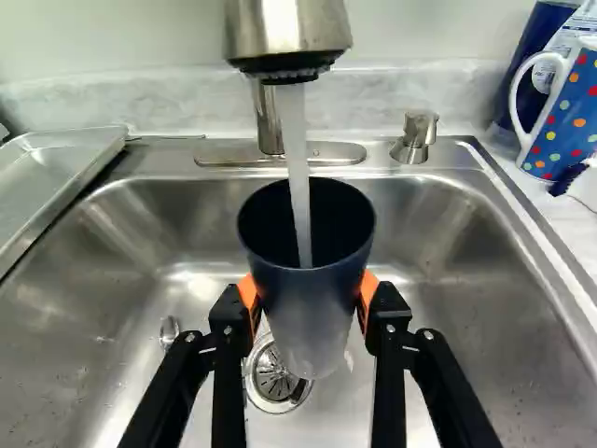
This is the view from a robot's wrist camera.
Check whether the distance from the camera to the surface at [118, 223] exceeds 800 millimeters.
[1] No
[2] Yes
1

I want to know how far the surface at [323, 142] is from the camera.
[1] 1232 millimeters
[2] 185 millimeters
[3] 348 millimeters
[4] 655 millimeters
3

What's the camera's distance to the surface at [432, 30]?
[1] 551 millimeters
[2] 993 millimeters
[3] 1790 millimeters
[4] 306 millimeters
4

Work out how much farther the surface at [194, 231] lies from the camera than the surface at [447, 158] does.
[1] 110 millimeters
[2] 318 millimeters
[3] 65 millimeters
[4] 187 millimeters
3

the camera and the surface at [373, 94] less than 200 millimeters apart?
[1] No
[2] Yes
1

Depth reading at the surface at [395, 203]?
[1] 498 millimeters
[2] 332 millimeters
2

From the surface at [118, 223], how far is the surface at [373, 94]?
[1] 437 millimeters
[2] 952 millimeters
1

